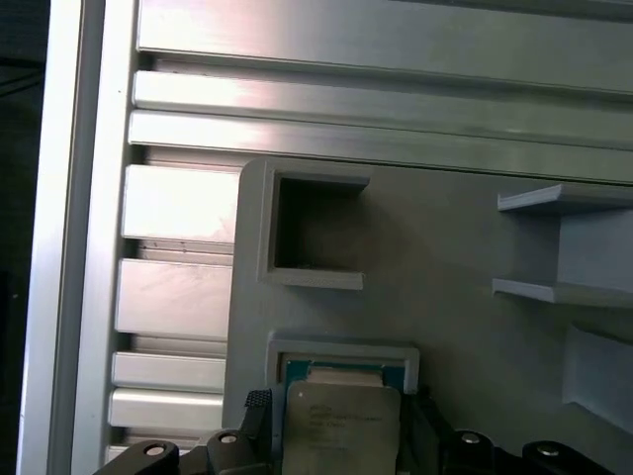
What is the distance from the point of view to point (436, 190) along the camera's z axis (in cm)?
16.3

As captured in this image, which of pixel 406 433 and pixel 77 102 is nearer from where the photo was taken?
pixel 406 433

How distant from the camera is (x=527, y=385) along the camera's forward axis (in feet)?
0.54

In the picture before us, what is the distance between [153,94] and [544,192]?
0.16 metres

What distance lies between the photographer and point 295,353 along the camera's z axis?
0.499 feet

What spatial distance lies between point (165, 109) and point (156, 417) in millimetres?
132

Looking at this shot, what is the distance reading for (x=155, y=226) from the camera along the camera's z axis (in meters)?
0.17

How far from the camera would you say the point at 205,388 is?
0.17 meters

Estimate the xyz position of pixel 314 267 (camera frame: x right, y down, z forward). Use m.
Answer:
(0.000, 0.010, 0.158)

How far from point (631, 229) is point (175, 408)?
186mm

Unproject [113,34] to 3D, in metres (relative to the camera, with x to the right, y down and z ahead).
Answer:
(-0.086, -0.088, 0.166)

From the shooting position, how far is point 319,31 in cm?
16.8

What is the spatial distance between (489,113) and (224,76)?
0.386ft

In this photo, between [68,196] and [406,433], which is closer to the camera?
[406,433]

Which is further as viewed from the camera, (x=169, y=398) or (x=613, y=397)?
(x=169, y=398)

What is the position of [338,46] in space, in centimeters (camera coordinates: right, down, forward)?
(1.0, -8.4, 16.8)

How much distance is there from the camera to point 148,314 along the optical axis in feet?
0.55

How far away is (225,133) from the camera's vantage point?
0.17 meters

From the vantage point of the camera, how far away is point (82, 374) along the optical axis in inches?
6.55

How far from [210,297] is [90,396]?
6.7 cm
